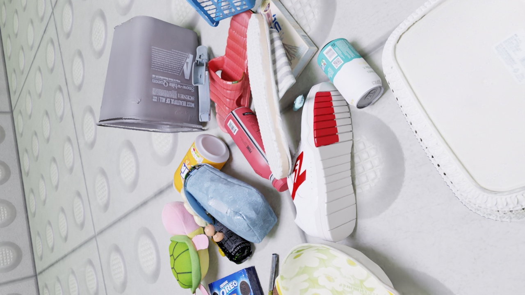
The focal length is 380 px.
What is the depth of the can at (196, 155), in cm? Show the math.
Edge pixels: (216, 137), (179, 193)
Physical size parallel to the image plane ~ 14.5 cm
Size in the image = sqrt((216 - 179)**2 + (193 - 137)**2) = 67 px
Distance from the camera = focal length * physical size / size in the image = 380 * 14.5 / 67 = 82.2 cm
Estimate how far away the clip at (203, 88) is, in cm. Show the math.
Edge pixels: (199, 45), (202, 122)
Physical size parallel to the image plane ~ 16.3 cm
Size in the image = sqrt((202 - 199)**2 + (122 - 45)**2) = 77 px
Distance from the camera = focal length * physical size / size in the image = 380 * 16.3 / 77 = 80.4 cm
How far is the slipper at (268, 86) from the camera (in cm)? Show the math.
Edge pixels: (251, 15), (280, 179)
Physical size parallel to the image plane ~ 26.9 cm
Size in the image = sqrt((280 - 251)**2 + (179 - 15)**2) = 167 px
Distance from the camera = focal length * physical size / size in the image = 380 * 26.9 / 167 = 61.2 cm
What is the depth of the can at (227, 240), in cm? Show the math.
Edge pixels: (205, 227), (249, 257)
Physical size parallel to the image plane ~ 11.1 cm
Size in the image = sqrt((249 - 205)**2 + (257 - 227)**2) = 53 px
Distance from the camera = focal length * physical size / size in the image = 380 * 11.1 / 53 = 79.6 cm
